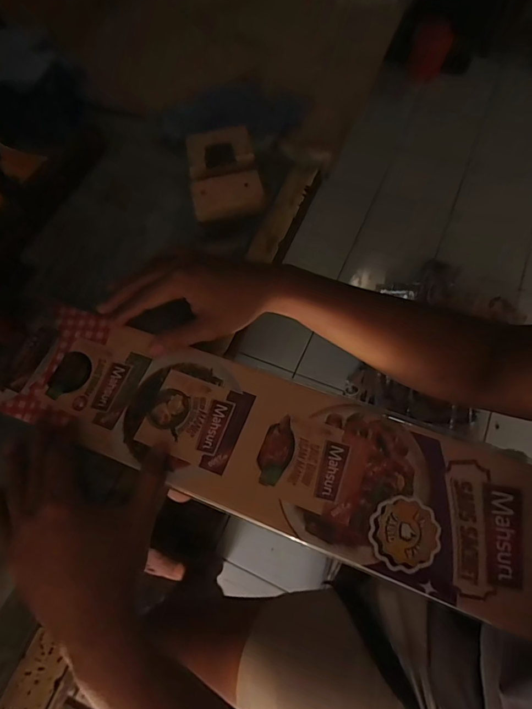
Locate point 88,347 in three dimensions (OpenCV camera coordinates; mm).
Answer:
(-181, -7, 416)

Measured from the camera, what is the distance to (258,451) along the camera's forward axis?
1.176ft

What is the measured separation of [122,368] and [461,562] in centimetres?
33.6

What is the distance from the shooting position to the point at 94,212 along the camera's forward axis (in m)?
0.535

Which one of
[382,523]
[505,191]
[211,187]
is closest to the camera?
[382,523]

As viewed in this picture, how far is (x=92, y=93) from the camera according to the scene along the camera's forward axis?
58.1 centimetres

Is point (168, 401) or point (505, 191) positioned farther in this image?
point (505, 191)

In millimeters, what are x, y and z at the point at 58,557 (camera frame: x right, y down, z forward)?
(-150, 146, 289)

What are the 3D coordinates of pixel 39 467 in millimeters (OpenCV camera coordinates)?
(-197, 99, 352)

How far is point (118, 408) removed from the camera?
0.382 metres

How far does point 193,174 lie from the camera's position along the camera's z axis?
49.2 centimetres

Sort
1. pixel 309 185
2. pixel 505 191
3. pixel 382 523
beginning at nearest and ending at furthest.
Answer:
1. pixel 382 523
2. pixel 309 185
3. pixel 505 191

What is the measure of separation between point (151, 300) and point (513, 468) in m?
0.351

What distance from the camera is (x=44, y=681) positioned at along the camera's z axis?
0.955ft

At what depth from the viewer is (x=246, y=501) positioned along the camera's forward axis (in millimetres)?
339

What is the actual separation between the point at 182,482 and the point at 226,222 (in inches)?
11.95

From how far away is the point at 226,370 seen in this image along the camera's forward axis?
39.4 cm

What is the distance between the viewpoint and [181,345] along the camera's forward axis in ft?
1.320

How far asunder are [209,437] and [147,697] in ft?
0.614

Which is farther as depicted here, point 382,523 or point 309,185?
point 309,185

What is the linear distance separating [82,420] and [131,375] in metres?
0.060

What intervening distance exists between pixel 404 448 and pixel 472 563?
97mm

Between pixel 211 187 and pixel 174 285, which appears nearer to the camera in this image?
pixel 174 285
